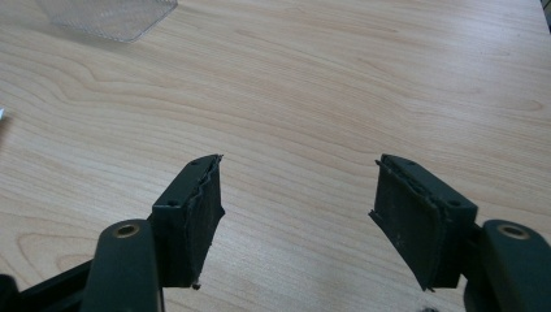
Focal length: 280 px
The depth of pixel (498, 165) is 17.8 cm.
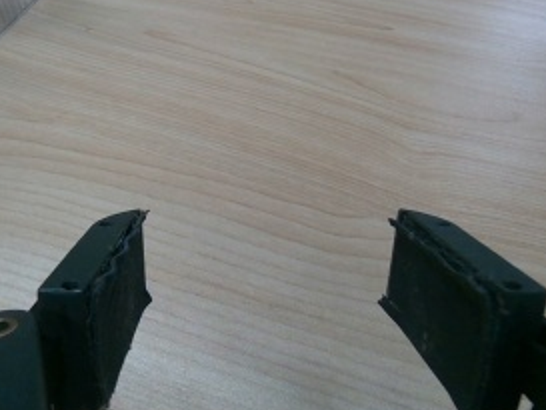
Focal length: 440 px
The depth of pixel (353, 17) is 28.5 cm.
